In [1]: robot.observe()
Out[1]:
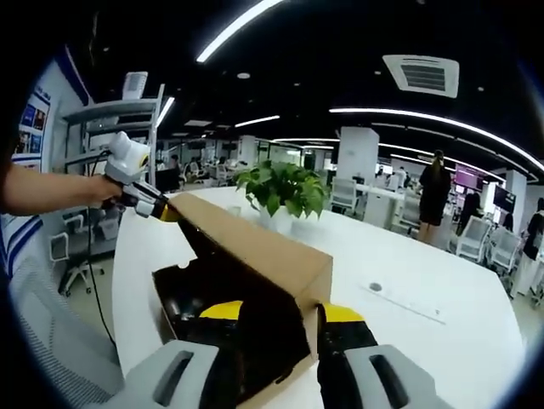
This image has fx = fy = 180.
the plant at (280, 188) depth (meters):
0.639
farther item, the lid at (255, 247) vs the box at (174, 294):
box
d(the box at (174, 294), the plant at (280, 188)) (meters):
0.483
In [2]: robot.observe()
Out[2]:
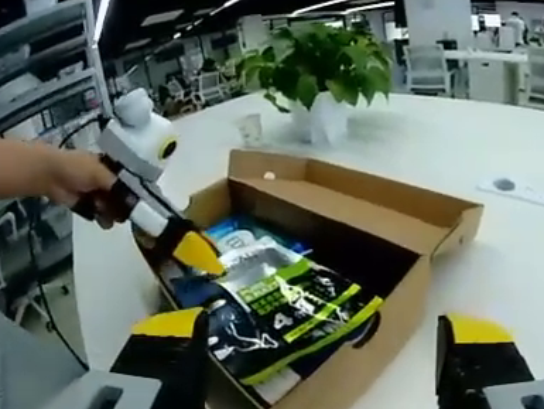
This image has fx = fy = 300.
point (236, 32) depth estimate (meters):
5.474
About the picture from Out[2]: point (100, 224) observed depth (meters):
0.295
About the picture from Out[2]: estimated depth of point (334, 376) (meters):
0.151
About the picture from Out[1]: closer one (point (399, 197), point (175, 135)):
point (399, 197)
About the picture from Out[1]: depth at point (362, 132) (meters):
4.727
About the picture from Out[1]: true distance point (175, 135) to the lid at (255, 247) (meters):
6.756
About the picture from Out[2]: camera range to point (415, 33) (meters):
4.296
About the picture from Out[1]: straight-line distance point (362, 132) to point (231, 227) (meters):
5.913
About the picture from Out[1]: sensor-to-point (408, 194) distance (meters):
2.433
